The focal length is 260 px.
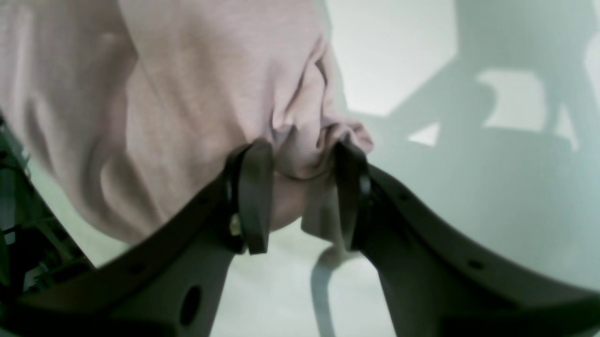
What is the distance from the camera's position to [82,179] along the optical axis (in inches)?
6.03

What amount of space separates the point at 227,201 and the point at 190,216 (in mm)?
13

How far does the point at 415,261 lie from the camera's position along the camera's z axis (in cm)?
6.4

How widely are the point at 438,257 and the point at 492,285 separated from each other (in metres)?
0.01

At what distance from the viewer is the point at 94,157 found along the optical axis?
15.2 centimetres

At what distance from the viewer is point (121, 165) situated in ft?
0.49

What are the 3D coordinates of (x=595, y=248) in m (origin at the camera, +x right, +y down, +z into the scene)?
(0.101, 0.027, 0.086)

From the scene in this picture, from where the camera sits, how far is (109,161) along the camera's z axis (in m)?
0.15

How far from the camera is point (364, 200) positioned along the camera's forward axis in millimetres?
80

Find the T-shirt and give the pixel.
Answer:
(187, 93)

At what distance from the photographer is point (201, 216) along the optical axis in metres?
0.07

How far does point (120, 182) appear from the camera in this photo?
148 millimetres

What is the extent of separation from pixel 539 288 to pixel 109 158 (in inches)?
7.45

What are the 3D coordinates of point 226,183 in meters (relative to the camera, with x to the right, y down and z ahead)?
(-0.024, 0.005, 0.083)

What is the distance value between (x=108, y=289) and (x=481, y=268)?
0.07 meters
